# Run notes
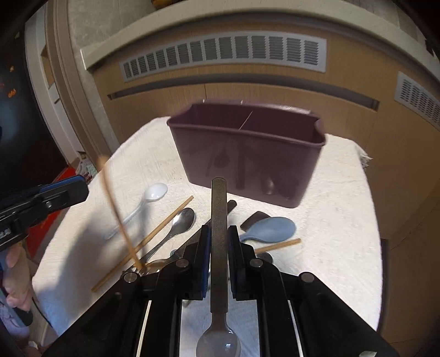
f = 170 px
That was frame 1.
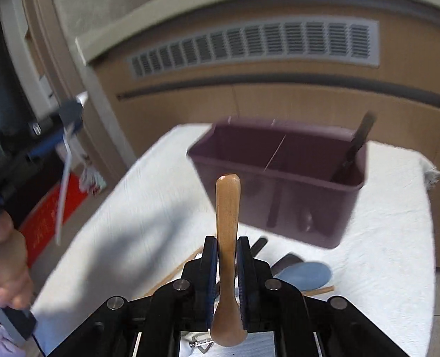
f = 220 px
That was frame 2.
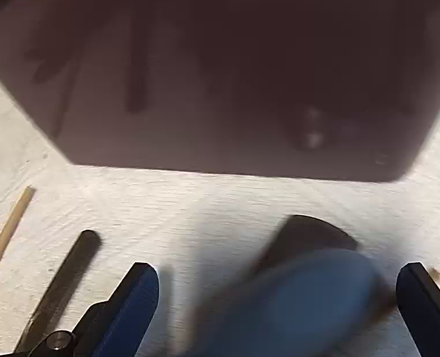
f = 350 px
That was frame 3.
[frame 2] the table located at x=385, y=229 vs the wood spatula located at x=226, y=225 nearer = The wood spatula.
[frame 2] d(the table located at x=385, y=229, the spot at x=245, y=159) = 8 inches.
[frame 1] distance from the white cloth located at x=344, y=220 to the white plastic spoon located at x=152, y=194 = 12 inches.
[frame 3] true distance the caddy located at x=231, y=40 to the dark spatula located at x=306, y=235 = 3 inches.
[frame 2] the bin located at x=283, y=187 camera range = 7 inches.
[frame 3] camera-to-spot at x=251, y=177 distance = 6 inches.
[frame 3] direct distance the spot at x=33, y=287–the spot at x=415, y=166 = 7 inches.
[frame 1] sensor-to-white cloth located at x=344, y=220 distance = 7 inches.
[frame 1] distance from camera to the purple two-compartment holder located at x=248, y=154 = 7 inches.
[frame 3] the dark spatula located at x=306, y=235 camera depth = 5 inches.
